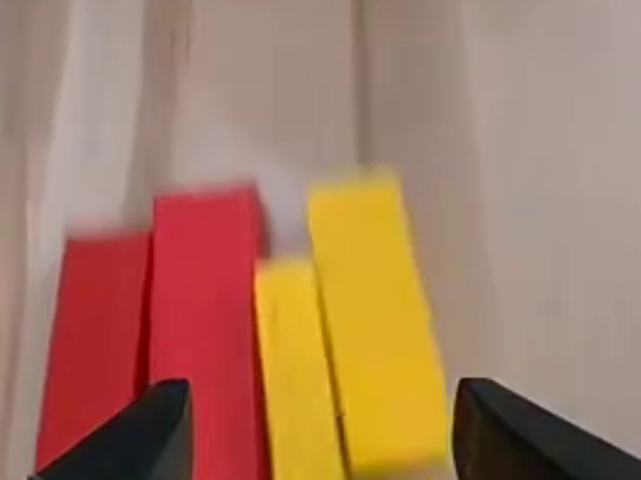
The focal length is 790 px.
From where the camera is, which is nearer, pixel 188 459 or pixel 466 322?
pixel 188 459

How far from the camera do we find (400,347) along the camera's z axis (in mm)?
191

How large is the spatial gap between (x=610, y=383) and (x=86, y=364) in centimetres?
13.2

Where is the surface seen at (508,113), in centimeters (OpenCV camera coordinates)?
(5.5, -3.7, 23.9)

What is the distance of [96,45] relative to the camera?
0.269m

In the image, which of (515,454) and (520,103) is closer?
(515,454)

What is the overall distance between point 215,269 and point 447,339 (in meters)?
0.063

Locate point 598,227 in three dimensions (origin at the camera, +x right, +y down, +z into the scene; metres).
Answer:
(0.074, -0.003, 0.219)

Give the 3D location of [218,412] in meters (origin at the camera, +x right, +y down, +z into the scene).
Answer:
(-0.025, 0.042, 0.189)

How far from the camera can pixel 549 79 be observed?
9.56 inches

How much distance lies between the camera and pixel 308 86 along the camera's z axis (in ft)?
0.824

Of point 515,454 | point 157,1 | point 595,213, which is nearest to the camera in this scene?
point 515,454

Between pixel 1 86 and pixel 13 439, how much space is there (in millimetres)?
124

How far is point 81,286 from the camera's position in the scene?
0.685 ft

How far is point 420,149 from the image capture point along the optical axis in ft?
0.775

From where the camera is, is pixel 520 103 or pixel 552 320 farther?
pixel 520 103

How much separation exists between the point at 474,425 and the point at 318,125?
0.158 meters

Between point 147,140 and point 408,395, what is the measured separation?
0.119 m

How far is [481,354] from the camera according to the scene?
20.5 centimetres

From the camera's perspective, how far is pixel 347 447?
0.180 m

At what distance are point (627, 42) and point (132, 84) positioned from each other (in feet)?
0.505

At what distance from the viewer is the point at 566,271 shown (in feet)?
0.702

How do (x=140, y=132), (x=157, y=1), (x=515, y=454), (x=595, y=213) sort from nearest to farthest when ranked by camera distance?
(x=515, y=454) < (x=595, y=213) < (x=140, y=132) < (x=157, y=1)
